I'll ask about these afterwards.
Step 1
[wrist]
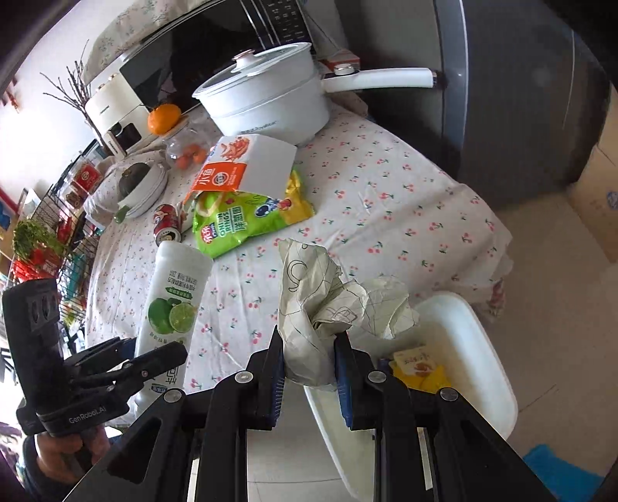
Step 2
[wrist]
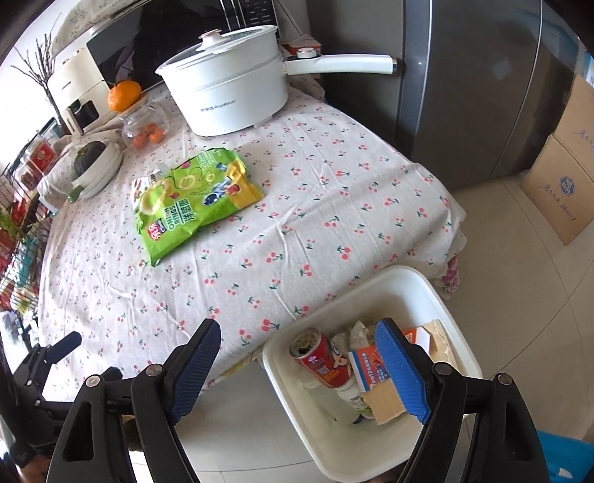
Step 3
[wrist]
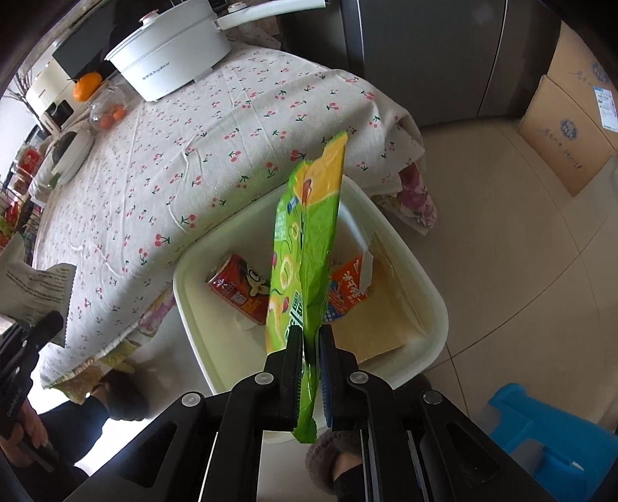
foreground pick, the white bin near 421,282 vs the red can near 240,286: the white bin
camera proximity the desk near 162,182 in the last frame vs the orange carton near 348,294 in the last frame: the desk
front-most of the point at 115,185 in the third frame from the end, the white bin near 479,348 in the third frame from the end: the white bin near 479,348 in the third frame from the end
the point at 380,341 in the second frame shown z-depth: 10.0 cm
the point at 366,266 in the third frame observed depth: 26.3 cm
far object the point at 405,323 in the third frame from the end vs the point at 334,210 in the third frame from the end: the point at 334,210 in the third frame from the end
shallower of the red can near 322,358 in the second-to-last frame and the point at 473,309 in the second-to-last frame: the red can near 322,358 in the second-to-last frame
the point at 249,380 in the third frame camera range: 7.6 cm
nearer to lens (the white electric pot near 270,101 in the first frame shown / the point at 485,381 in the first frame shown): the point at 485,381 in the first frame shown
